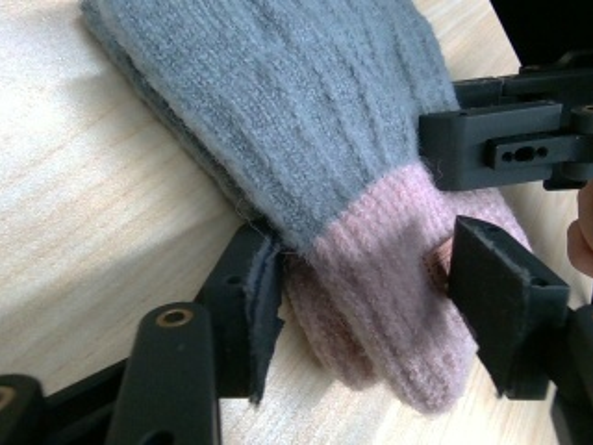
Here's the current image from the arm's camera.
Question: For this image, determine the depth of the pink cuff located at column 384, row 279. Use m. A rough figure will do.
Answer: 0.10 metres

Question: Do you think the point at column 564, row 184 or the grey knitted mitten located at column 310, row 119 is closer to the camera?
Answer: the grey knitted mitten located at column 310, row 119

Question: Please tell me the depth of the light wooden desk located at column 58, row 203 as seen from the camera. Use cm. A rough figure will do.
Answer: 9 centimetres

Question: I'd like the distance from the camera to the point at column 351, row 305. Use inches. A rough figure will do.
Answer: 4 inches

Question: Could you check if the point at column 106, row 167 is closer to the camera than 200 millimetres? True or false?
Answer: true

